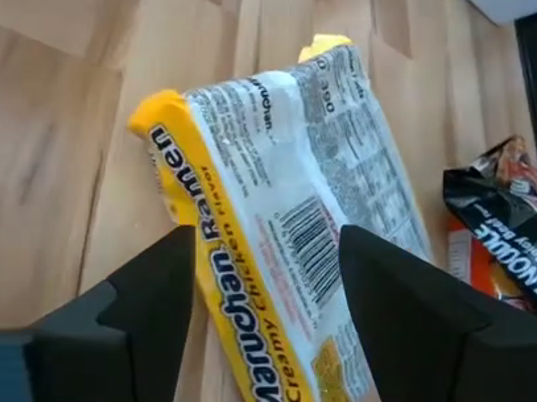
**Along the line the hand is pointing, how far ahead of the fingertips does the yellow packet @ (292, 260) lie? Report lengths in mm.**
approximately 13 millimeters

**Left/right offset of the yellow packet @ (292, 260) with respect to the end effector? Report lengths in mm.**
7 millimeters to the right

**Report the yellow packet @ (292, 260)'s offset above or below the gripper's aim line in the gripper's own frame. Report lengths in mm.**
12 millimeters down

